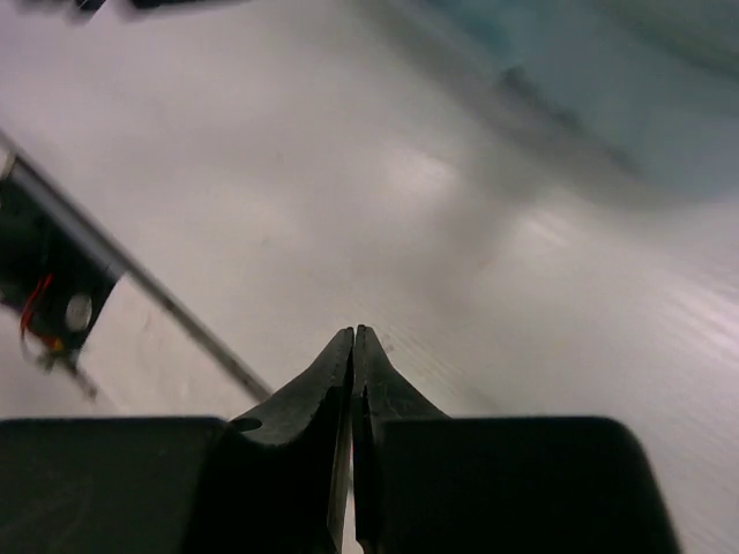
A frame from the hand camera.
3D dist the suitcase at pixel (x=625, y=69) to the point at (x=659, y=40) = 0.019m
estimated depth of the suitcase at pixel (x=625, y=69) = 0.222m
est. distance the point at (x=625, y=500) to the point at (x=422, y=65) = 0.276m
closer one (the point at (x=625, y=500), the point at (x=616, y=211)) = the point at (x=625, y=500)
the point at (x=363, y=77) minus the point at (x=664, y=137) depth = 0.074m
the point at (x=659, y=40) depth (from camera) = 0.217m
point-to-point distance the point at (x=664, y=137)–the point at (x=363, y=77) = 0.170m
